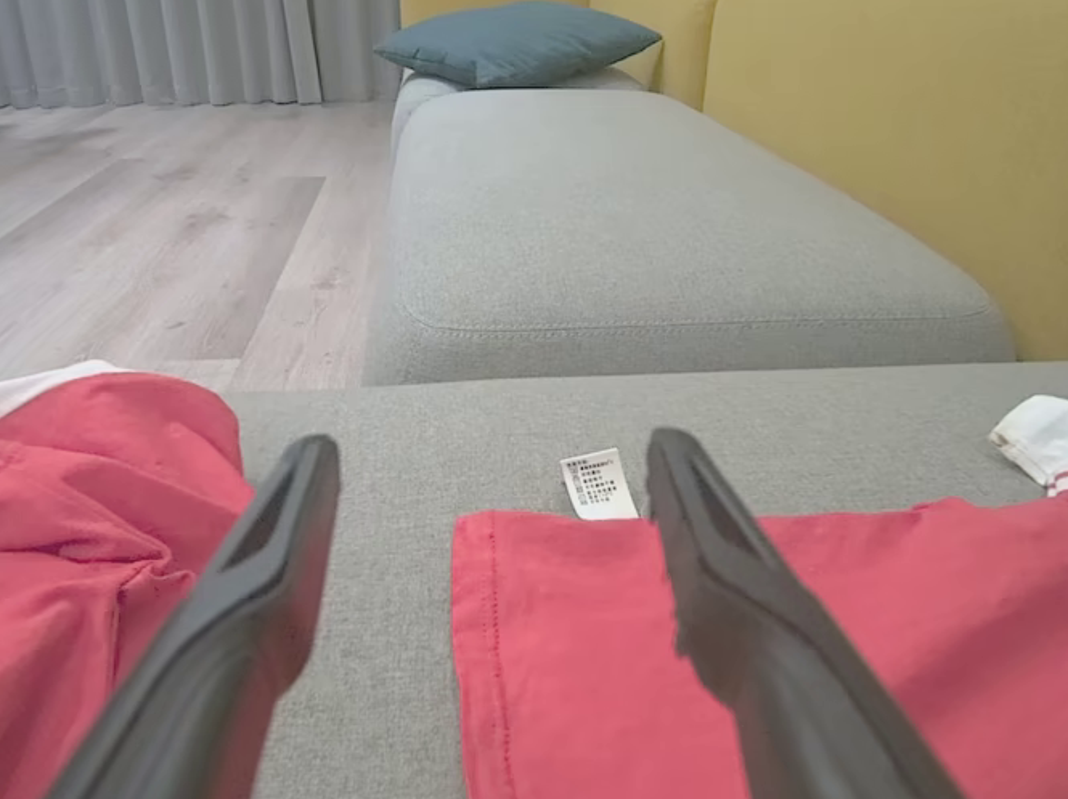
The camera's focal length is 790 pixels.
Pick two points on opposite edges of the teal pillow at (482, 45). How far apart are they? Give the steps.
True size ≈ 64.9 cm
Edges: (376, 50), (658, 37)
Apparent size = √((658 - 376)² + (50 - 37)²) = 282 px
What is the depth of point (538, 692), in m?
0.254
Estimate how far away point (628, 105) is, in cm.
141.1
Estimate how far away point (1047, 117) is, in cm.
67.9
